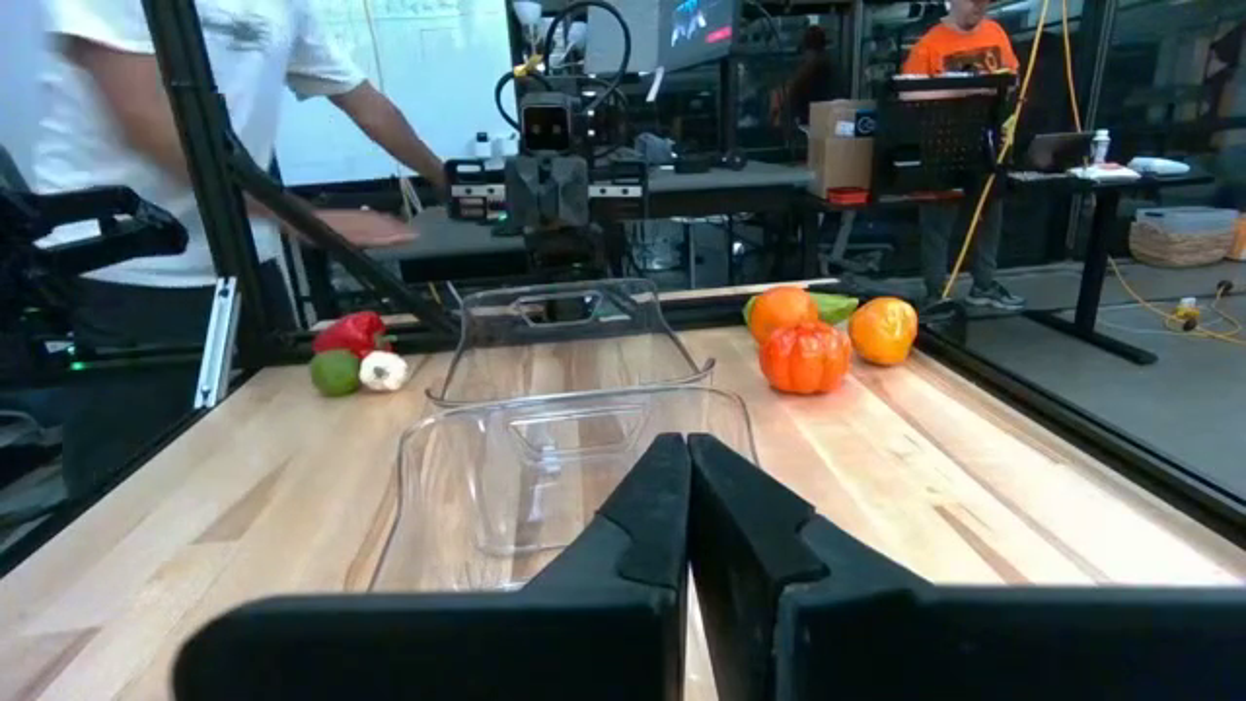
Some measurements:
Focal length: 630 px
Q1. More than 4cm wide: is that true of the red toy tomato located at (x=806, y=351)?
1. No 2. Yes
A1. 2. Yes

